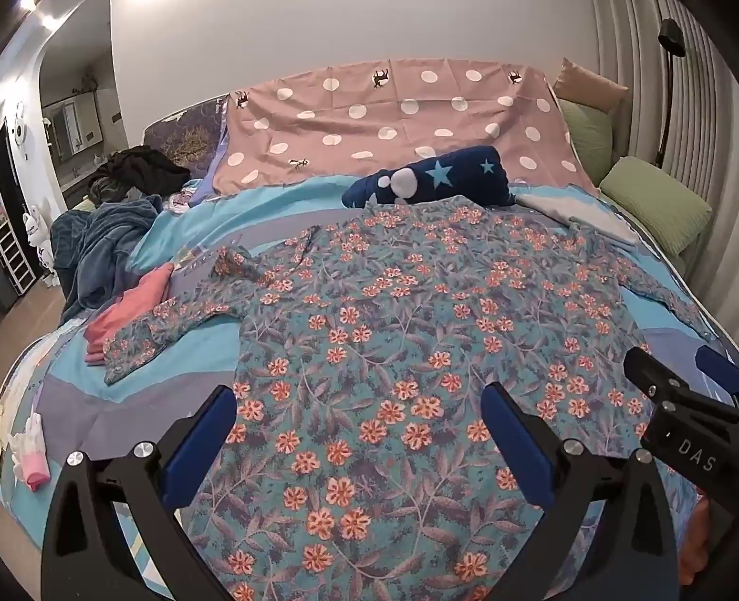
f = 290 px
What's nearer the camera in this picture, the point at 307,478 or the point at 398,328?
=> The point at 307,478 is nearer the lens.
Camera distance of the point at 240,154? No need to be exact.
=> I'd estimate 95 centimeters.
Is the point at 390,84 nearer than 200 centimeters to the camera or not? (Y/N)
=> Y
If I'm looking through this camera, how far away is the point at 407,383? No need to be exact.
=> Around 22 centimeters.
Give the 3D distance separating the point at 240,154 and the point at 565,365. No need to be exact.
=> I get 117 centimeters.
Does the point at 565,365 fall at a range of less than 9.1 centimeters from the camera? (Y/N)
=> N
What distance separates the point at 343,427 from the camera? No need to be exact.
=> I'd say 19 centimeters.
